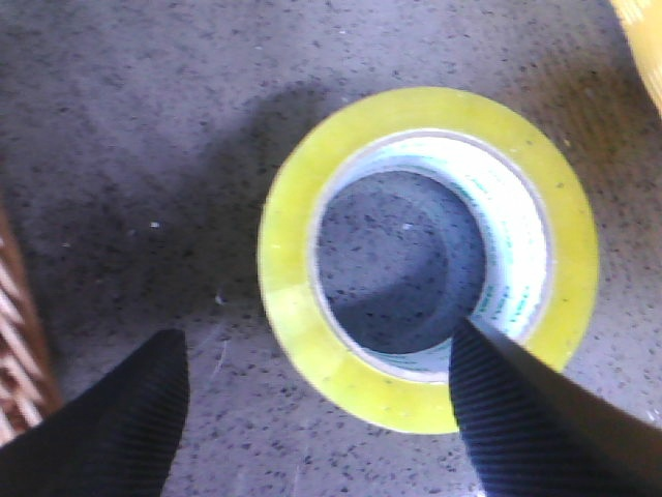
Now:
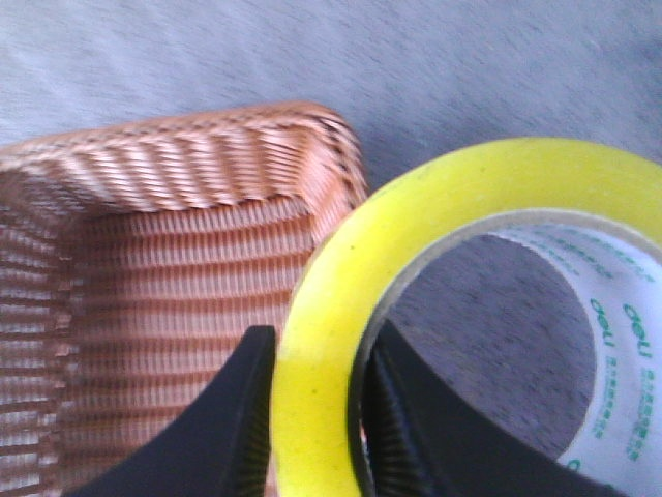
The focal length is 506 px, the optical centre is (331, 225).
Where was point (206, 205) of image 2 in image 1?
out of view
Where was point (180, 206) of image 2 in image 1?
out of view
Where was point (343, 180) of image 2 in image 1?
out of view
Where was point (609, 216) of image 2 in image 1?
moved
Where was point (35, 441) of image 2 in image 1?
out of view
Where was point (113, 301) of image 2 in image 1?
out of view
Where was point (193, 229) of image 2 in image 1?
out of view
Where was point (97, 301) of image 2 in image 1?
out of view
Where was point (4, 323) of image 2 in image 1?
out of view
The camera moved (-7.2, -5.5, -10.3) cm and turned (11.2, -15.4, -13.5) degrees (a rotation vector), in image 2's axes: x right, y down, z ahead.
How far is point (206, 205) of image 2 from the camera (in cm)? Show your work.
Same point in image 1: out of view, so can't triangulate
Depth by eye ≈ 35.2 cm
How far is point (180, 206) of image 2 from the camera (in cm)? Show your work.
Same point in image 1: out of view, so can't triangulate
Depth by eye ≈ 35.4 cm
